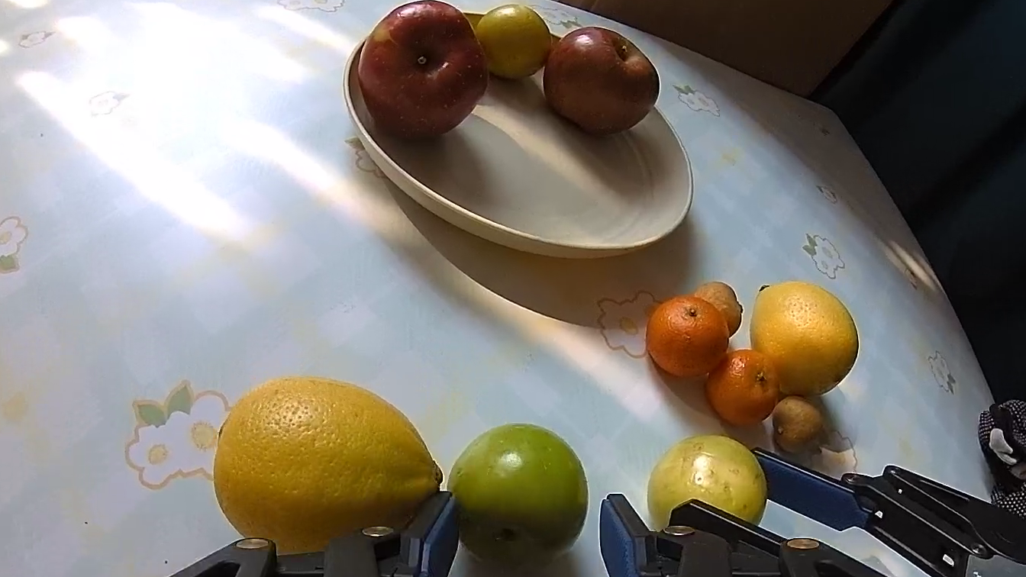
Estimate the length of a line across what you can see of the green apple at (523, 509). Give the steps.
Real span ≈ 3.8 cm
Edges: (503, 425), (536, 560)
Span in pixels = √((536 - 503)² + (560 - 425)²) = 139 px
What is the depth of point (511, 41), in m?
0.29
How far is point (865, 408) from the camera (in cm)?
31.0
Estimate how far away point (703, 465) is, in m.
0.20
